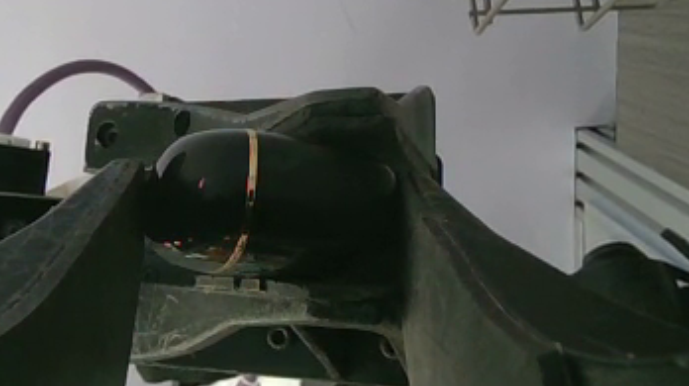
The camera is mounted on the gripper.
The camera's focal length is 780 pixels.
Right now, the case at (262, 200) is 0.023 m from the gripper tips.
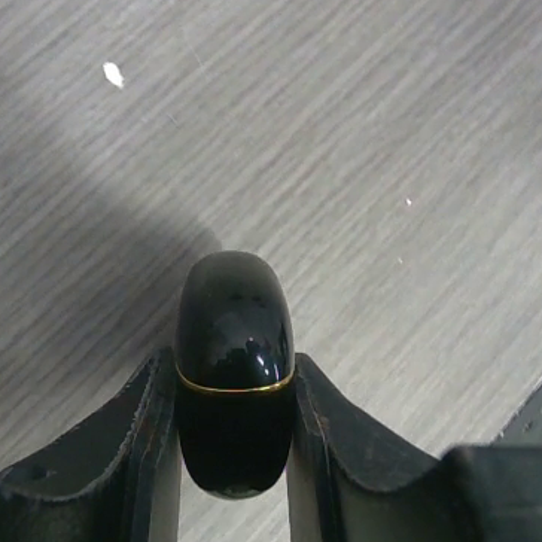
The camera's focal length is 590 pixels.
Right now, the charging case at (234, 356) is 0.043 m from the gripper tips.
